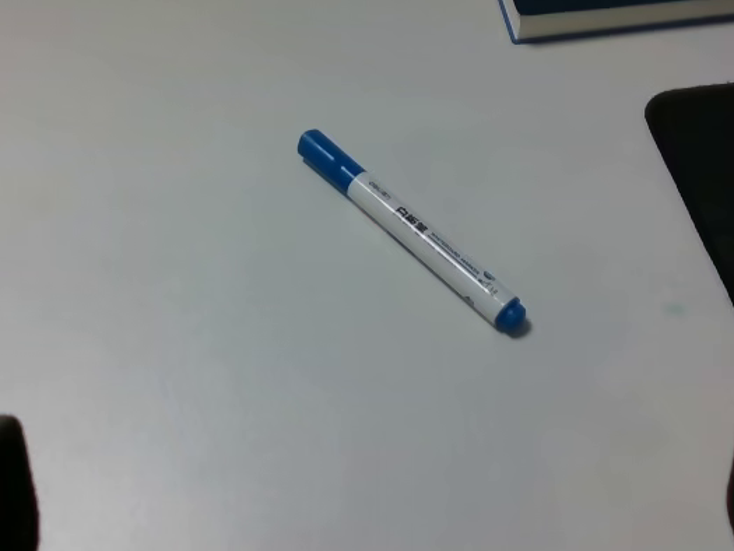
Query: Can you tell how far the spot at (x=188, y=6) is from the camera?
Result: 18.5 inches.
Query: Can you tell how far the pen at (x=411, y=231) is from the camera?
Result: 15.1 inches.
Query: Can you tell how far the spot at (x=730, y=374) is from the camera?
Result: 14.6 inches.
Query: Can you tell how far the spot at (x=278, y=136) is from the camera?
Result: 16.8 inches.
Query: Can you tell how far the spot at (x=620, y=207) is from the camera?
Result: 16.3 inches.
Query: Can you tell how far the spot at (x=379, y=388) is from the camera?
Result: 14.1 inches.
